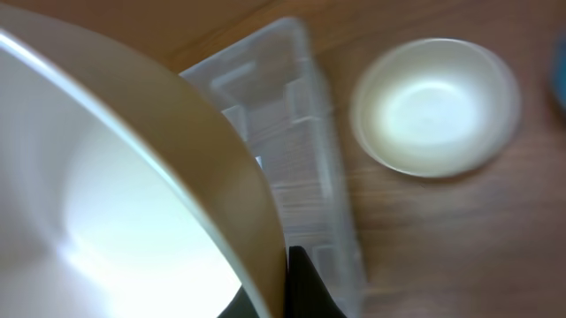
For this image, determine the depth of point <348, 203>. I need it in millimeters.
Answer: The depth is 425 mm.
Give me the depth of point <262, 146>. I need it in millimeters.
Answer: Point <262, 146> sits about 518 mm away.
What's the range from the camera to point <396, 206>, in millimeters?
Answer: Close to 391 mm.
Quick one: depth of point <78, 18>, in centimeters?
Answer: Estimated at 59.2 cm.
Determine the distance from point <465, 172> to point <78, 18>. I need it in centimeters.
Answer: That's roughly 76.0 cm.
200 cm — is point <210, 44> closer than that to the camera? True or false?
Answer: True
